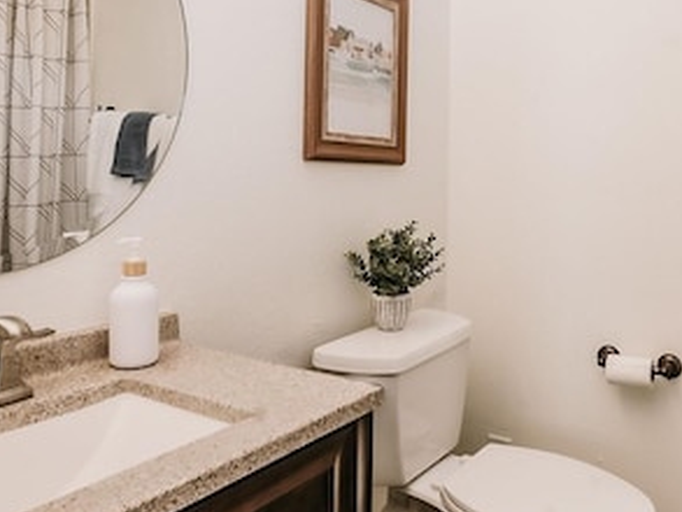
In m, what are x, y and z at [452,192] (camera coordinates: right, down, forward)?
(0.37, -0.21, 1.96)

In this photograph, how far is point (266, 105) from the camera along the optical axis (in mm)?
1360

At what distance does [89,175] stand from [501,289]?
1.23 meters

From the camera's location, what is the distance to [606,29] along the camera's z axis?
5.19 feet

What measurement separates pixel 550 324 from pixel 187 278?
1.07 m

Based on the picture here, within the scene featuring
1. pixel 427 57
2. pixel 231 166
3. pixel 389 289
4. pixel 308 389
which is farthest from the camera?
pixel 427 57

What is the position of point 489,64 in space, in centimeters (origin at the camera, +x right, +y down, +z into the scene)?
(47, -60, 183)

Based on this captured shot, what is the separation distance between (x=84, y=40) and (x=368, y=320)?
0.97m

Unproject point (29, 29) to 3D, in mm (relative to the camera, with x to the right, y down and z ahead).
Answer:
(-476, -361, 1014)

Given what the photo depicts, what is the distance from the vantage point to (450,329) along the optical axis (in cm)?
155

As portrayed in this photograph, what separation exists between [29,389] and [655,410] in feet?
4.81

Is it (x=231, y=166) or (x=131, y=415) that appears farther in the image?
(x=231, y=166)

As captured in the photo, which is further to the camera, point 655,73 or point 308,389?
point 655,73

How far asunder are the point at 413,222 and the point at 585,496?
81 centimetres

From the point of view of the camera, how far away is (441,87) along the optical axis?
189 centimetres

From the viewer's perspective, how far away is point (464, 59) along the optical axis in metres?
1.88

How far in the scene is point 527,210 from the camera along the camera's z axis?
71.0 inches

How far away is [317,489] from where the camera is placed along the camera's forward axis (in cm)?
89

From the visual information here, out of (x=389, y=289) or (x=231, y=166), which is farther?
(x=389, y=289)

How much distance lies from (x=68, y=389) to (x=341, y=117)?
0.85 meters

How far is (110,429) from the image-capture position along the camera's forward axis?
99 cm

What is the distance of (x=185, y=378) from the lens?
1.03m

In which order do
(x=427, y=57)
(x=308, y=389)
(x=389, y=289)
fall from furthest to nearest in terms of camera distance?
(x=427, y=57)
(x=389, y=289)
(x=308, y=389)
